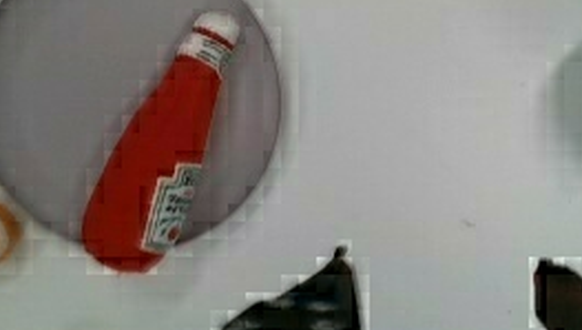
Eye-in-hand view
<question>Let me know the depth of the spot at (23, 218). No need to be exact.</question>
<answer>23 inches</answer>
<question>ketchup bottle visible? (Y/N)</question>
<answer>Y</answer>
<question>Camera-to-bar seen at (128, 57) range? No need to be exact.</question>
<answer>not in the image</answer>
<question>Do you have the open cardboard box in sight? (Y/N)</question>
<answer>N</answer>
